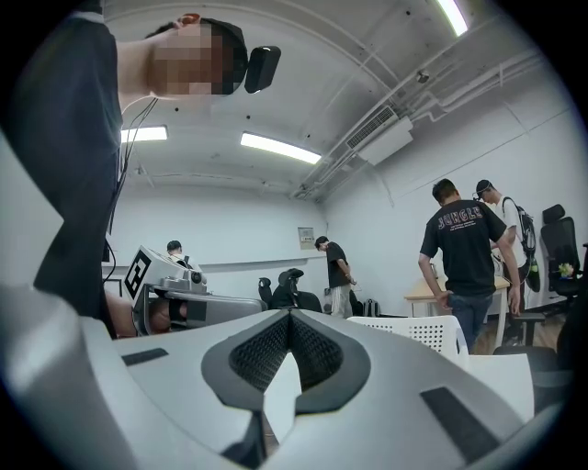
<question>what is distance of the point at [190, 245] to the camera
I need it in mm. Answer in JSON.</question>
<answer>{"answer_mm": 2191}</answer>
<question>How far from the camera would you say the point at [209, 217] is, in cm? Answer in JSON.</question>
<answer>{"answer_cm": 247.1}</answer>
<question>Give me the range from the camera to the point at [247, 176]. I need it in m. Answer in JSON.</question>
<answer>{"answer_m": 2.558}</answer>
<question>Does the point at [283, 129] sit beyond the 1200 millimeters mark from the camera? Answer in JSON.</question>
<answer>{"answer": true}</answer>
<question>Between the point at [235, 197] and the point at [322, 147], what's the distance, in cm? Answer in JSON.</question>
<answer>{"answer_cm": 209.1}</answer>
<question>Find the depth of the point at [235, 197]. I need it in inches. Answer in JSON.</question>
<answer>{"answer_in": 110.5}</answer>
